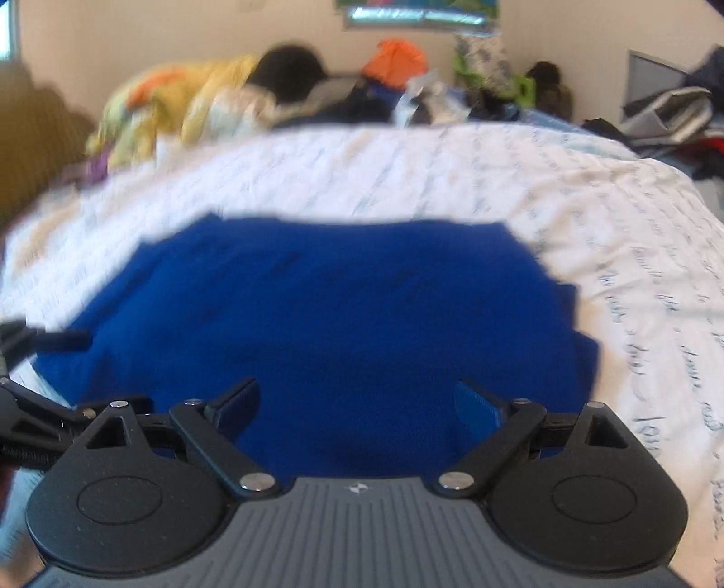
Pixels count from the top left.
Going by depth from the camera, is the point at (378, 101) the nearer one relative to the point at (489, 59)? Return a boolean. true
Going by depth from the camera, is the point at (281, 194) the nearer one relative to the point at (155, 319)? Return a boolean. false
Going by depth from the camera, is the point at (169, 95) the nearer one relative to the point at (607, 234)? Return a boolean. false
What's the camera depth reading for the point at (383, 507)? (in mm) 50
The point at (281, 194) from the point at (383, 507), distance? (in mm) 426
